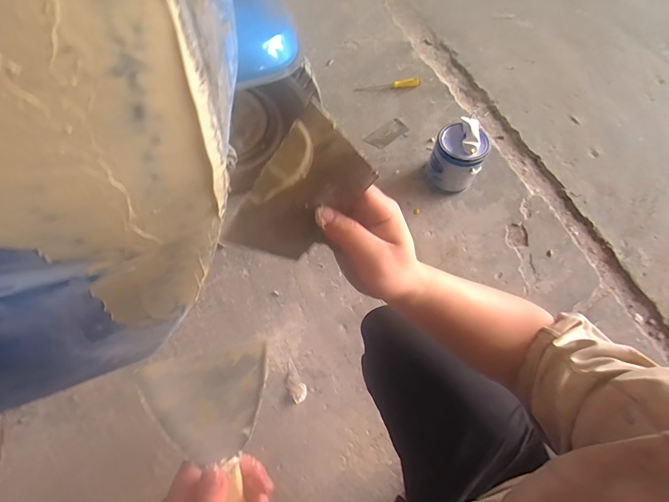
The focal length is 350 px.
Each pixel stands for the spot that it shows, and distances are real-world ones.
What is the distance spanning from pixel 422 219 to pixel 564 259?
46.0cm

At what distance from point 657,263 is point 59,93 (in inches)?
55.47

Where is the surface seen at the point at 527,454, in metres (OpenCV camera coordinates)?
(0.256, 0.269, 0.465)

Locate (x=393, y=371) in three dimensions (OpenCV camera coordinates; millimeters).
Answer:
(97, 197, 574)

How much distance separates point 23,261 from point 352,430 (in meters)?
0.805

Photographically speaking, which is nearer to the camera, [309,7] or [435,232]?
[435,232]

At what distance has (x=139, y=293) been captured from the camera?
0.351 meters

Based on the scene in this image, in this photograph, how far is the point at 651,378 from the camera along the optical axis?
0.284 m

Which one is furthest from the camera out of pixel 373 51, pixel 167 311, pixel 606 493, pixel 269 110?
pixel 373 51

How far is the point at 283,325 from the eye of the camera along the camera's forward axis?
0.971 meters

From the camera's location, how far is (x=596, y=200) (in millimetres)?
1131

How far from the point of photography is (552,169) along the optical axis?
1220 mm

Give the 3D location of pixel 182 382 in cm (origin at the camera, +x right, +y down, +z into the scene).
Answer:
(-11.6, 10.0, 26.7)

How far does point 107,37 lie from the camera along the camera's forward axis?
0.528 feet

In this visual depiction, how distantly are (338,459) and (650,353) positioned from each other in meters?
0.896

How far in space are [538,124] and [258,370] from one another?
4.430 ft

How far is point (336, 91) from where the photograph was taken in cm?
136.4

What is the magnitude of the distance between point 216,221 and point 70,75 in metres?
0.171

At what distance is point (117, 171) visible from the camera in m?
0.220

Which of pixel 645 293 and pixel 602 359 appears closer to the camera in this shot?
pixel 602 359

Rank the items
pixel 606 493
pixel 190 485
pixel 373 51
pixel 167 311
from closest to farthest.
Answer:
1. pixel 606 493
2. pixel 190 485
3. pixel 167 311
4. pixel 373 51

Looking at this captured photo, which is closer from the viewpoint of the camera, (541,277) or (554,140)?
(541,277)

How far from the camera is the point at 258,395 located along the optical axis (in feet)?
0.961
